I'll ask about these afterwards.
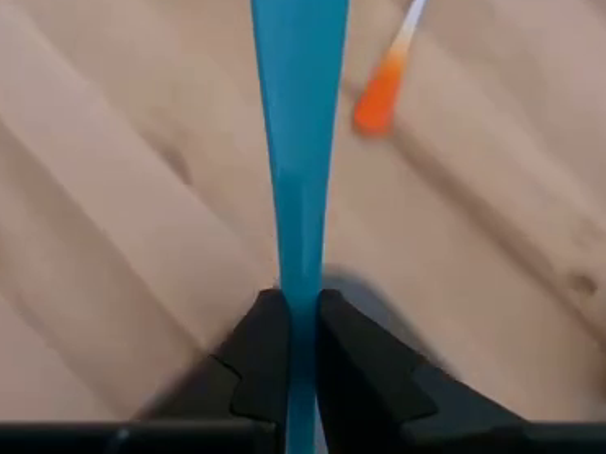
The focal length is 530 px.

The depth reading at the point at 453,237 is 25.7 cm.
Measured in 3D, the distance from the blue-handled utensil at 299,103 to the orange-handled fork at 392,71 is 17.7 cm.
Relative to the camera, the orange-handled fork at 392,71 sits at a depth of 26.3 cm.
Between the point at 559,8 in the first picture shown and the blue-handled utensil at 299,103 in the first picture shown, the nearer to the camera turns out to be the blue-handled utensil at 299,103 in the first picture shown.
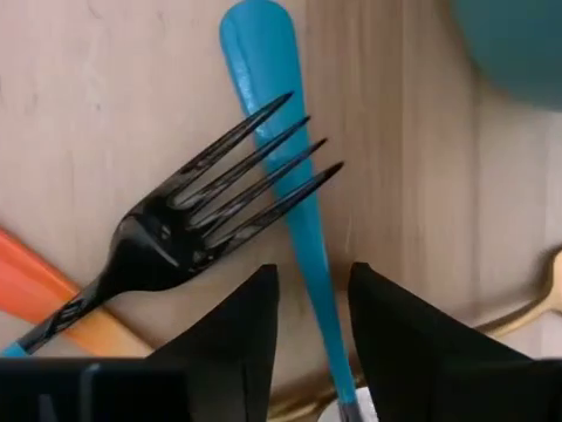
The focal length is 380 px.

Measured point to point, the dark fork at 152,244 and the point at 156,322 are 2.3 cm apart.
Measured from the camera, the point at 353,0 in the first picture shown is 26.6 cm away.
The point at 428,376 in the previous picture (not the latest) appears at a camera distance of 7.2 cm.
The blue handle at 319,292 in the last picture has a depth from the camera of 10.7 cm.
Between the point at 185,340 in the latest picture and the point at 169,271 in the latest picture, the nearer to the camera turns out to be the point at 185,340 in the latest picture.
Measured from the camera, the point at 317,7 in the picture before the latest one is 9.9 cm away.
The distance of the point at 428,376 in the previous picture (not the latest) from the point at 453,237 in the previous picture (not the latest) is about 19.3 cm.
